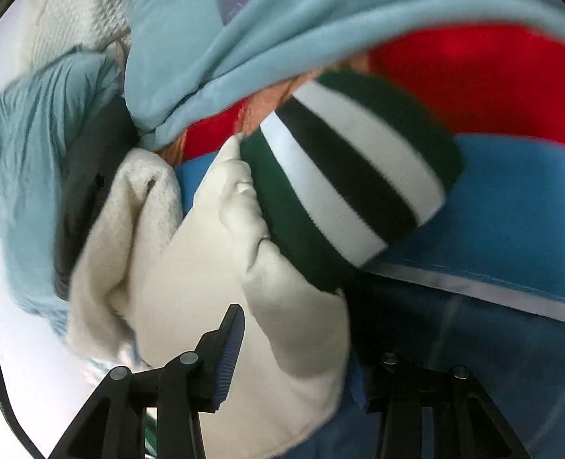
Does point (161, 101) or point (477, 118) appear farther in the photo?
point (161, 101)

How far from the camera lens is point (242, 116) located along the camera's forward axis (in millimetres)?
160

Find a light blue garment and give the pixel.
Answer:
(250, 38)

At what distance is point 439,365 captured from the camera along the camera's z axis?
0.265 ft

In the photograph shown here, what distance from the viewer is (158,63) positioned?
0.17m

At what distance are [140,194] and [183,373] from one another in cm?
19.7

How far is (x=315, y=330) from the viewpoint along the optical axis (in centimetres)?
8.4

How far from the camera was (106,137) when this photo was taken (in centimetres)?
19.8

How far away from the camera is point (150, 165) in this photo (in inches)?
7.54

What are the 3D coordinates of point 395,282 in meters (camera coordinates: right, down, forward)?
(0.050, 0.023, 0.100)

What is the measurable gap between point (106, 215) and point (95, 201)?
0.083 feet

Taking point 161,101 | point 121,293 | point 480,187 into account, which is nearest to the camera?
point 480,187

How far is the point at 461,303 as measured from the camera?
0.259ft

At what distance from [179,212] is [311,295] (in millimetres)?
156

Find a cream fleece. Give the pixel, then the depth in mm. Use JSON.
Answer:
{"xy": [111, 257], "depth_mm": 226}

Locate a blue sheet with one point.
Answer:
(529,217)

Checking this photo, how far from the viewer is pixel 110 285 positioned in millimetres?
244

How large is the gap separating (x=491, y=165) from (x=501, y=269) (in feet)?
0.14

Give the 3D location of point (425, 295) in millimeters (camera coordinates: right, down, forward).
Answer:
(62, 28, 90)
